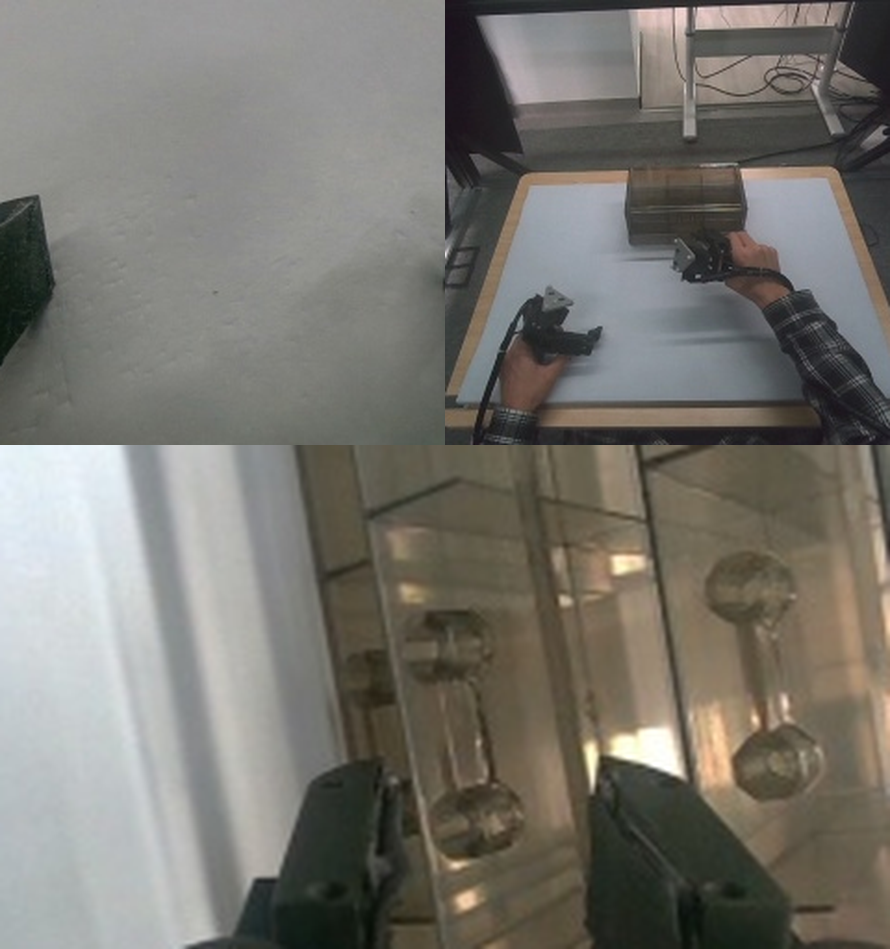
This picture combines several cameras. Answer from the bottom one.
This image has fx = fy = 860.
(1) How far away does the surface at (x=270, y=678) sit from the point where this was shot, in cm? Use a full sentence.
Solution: The surface at (x=270, y=678) is at a depth of 16.4 cm.
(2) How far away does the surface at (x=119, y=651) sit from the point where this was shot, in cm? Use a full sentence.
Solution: The distance from the camera to the surface at (x=119, y=651) is 14.0 cm.
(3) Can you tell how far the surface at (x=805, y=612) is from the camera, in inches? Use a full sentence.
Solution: From where the picture was taken, the surface at (x=805, y=612) is about 4.9 in away.
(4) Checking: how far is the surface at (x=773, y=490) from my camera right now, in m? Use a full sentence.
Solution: Measured from the camera, the surface at (x=773, y=490) is 0.128 m away.
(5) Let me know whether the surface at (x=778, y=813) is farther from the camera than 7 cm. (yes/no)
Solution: yes
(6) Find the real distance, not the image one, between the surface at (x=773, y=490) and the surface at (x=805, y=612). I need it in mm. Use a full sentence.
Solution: Taking depth into account, the surface at (x=773, y=490) and the surface at (x=805, y=612) are 18 mm apart.
